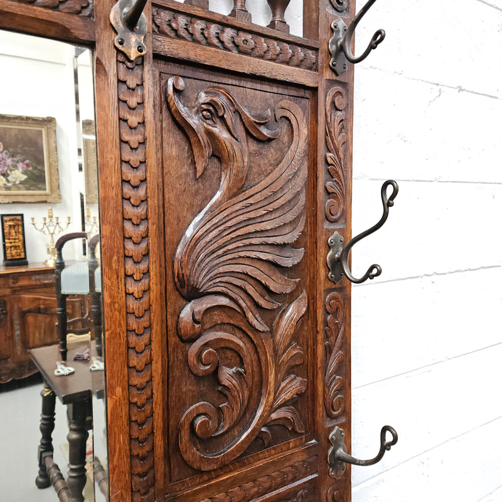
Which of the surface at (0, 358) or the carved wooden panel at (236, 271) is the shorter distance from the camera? the surface at (0, 358)
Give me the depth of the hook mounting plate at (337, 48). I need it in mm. 853 mm
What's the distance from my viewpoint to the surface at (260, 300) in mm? 827 mm
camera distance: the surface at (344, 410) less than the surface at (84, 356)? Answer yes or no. no
